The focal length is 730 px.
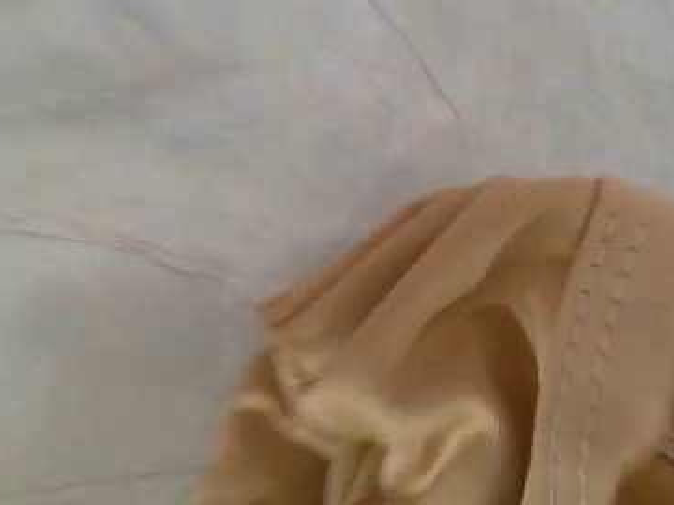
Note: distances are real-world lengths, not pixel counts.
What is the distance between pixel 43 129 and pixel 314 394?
0.062 meters

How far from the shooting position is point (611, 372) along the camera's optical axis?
93mm

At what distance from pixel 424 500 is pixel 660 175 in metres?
0.089

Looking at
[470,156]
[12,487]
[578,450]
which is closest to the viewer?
[578,450]

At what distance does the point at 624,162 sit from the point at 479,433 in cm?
7.6

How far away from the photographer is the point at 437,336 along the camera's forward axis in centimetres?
9.9

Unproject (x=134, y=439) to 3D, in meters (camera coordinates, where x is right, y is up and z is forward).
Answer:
(-0.033, -0.031, 0.118)

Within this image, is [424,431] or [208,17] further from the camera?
[208,17]

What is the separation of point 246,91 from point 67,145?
31mm

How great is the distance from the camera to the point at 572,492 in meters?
0.089

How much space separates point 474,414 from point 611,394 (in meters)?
0.017

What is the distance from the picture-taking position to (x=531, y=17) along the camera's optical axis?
5.66 inches

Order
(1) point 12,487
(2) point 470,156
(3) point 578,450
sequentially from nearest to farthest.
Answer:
(3) point 578,450, (1) point 12,487, (2) point 470,156

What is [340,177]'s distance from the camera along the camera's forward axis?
0.131 meters

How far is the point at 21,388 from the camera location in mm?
114

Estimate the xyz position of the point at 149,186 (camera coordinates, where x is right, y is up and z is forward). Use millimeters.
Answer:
(-31, 11, 122)

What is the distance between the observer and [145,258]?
12.1 centimetres

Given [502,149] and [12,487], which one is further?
[502,149]

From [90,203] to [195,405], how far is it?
38mm

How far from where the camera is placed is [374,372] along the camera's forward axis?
0.097 meters

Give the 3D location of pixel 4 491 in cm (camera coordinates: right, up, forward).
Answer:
(-5.3, -3.8, 11.2)

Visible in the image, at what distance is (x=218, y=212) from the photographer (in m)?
0.124
